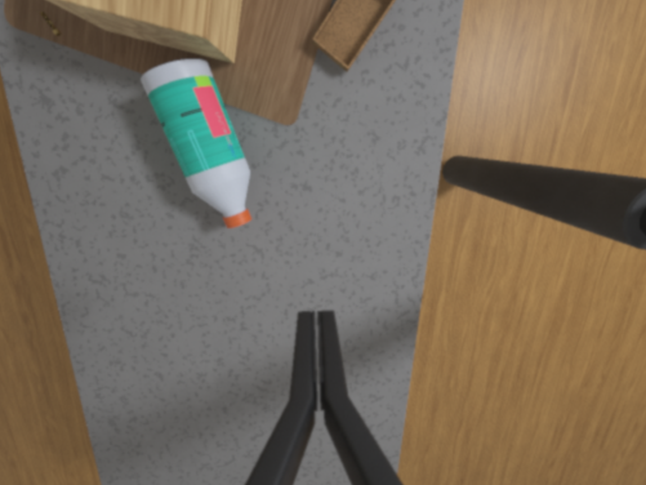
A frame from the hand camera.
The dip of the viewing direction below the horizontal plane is 72 deg.
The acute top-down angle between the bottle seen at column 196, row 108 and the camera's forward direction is 15 deg.
